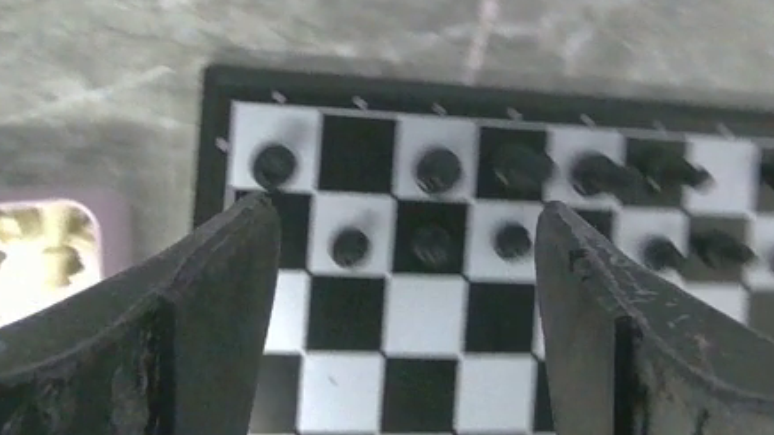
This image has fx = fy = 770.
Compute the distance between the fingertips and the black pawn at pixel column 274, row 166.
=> About 6.3 inches from the black pawn at pixel column 274, row 166.
